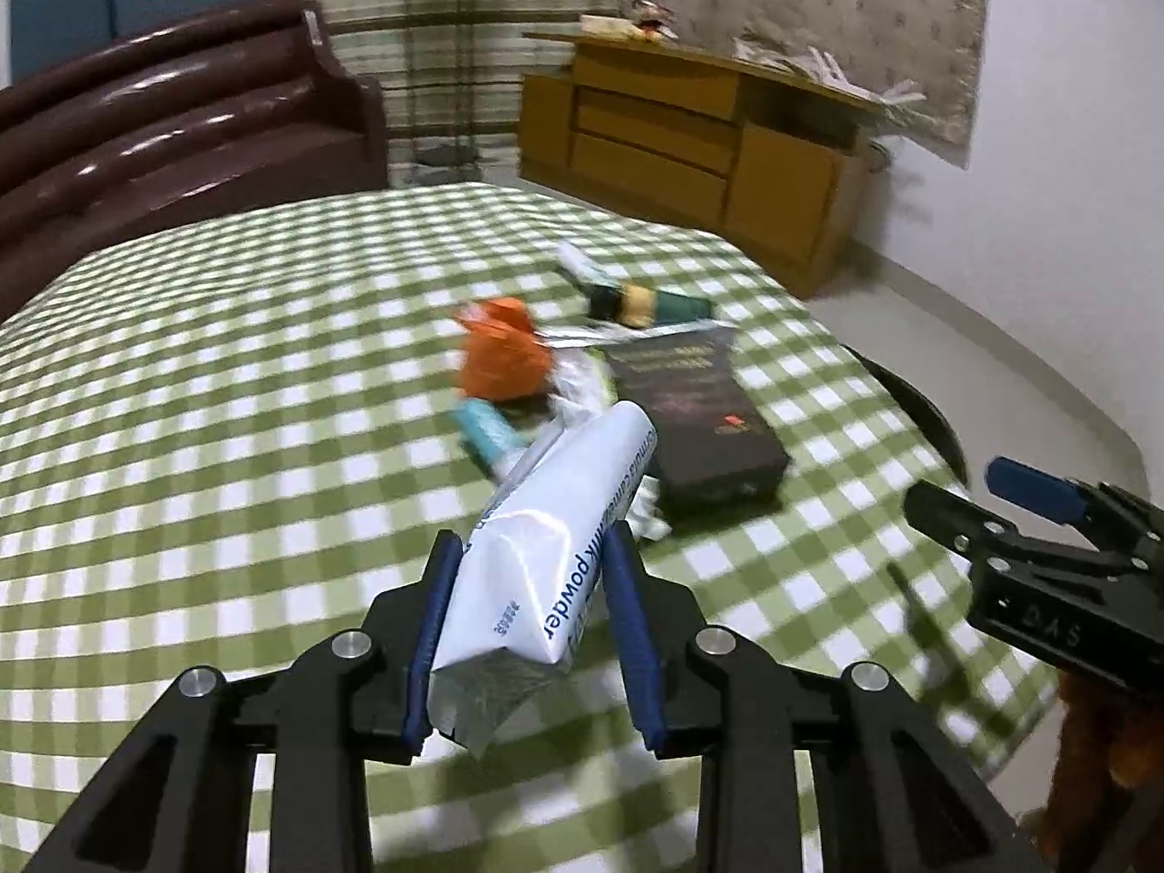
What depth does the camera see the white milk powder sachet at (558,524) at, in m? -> Somewhere near 0.104 m.
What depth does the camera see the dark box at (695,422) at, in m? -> Somewhere near 0.181 m.
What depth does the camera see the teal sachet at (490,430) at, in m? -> Somewhere near 0.190 m.
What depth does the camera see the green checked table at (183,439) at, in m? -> Somewhere near 0.204 m.
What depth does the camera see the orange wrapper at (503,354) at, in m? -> Somewhere near 0.199 m.
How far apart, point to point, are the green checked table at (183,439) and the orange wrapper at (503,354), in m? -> Around 0.154 m, point to point.
